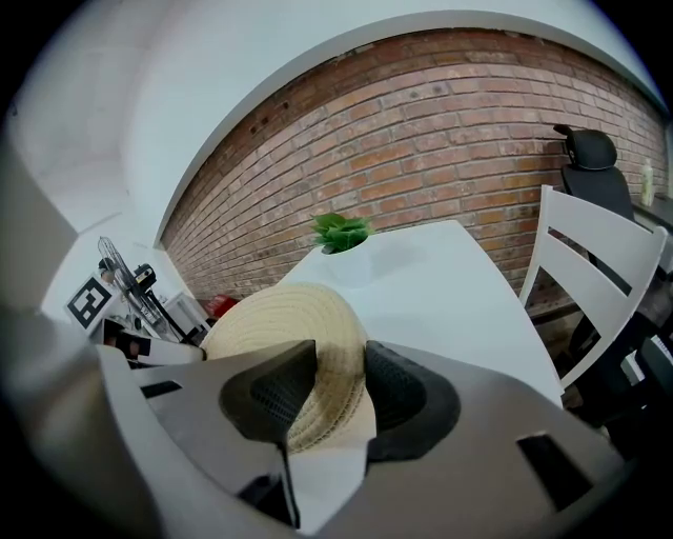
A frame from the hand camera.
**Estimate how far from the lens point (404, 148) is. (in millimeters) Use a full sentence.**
From the lens, point (404, 148) is about 449 mm away.

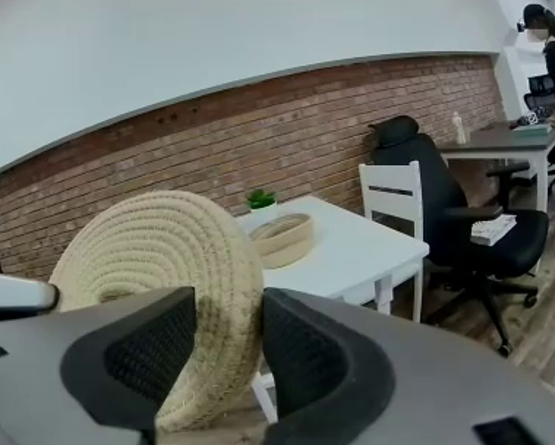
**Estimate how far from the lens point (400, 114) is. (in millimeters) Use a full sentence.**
From the lens, point (400, 114) is about 1342 mm away.

